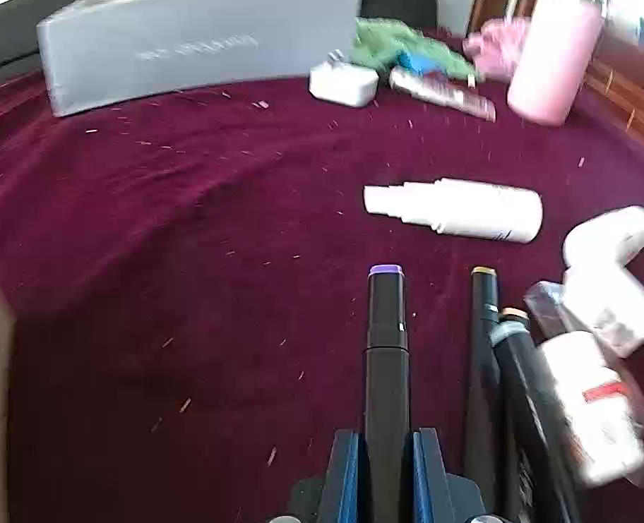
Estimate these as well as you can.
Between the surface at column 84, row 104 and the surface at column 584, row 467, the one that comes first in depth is the surface at column 584, row 467.
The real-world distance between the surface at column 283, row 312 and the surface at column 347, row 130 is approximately 18 centimetres.
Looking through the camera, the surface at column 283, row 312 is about 19 centimetres away.
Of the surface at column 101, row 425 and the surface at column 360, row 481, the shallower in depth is the surface at column 360, row 481.
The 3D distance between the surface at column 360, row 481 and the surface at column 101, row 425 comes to 11 centimetres.
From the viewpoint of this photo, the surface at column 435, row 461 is 9 centimetres away.
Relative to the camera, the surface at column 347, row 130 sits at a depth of 31 centimetres.
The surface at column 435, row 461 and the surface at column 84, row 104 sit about 40 centimetres from each other.
